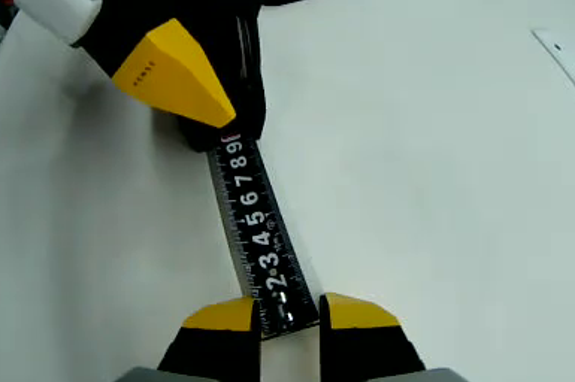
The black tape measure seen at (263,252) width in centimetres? 2.4
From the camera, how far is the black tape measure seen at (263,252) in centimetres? 11.9
